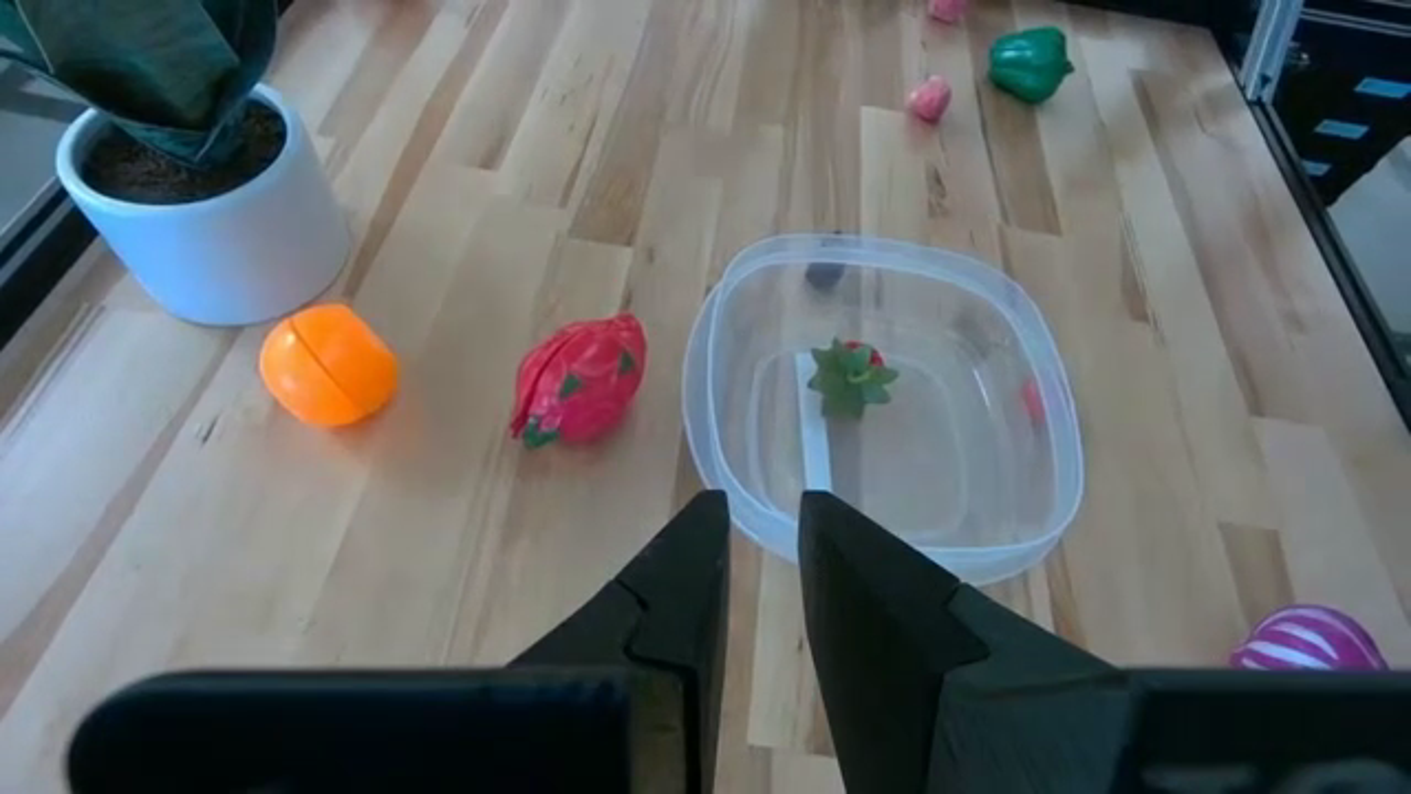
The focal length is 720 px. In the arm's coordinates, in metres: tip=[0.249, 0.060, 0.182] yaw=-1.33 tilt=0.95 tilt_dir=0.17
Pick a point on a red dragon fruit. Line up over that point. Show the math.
Red dragon fruit: at (580, 373)
Where the gripper would land: (688, 746)
Gap right in the image: about -0.052 m
Gap up in the image: about 0.135 m
Image right, in the arm's axes = (cos(yaw), sin(yaw)) = (cos(-1.33), sin(-1.33)) = (0.238, -0.971)
Image up, in the arm's axes = (-sin(yaw), cos(yaw)) = (0.971, 0.238)
Move = gap right * image right + gap up * image up = -0.052 * (0.238, -0.971) + 0.135 * (0.971, 0.238) = (0.119, 0.083) m
New position = tip + move = (0.249, 0.060) + (0.119, 0.083) = (0.368, 0.143) m
Length of the move = sqrt(0.119^2 + 0.083^2) = 0.145 m
Lined up before moving (within 0.02 m)? 0.145 >= 0.02, so no
